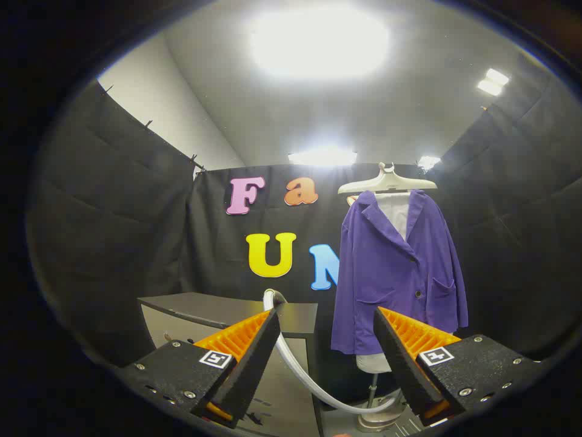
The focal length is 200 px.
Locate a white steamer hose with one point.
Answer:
[305,376]

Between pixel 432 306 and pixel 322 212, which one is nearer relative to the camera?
pixel 432 306

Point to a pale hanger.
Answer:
(387,182)

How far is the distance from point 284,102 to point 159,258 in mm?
2277

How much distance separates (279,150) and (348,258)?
9.938ft

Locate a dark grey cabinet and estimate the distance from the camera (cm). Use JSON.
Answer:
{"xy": [221, 306], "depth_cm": 54.3}

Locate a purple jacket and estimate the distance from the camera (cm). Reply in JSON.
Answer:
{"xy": [400, 273], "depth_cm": 50.6}

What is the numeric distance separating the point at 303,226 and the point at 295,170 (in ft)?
1.700

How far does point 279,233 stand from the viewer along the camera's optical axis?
1.227m

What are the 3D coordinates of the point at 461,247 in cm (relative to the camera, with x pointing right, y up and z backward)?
(95.2, -18.0, -80.6)

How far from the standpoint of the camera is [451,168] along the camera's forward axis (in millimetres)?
955

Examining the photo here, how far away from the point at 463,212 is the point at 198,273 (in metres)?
1.660

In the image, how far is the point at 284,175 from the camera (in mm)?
1422

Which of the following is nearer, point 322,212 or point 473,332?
point 473,332

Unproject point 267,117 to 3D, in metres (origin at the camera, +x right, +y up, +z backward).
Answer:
(-0.377, 1.547, -2.346)

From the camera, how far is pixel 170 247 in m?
1.095

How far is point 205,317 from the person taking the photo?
0.407 meters

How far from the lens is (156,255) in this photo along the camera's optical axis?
98.0 centimetres

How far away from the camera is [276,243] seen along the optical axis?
3.938 feet

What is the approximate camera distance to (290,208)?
51.18 inches

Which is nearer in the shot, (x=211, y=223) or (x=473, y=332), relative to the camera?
(x=473, y=332)
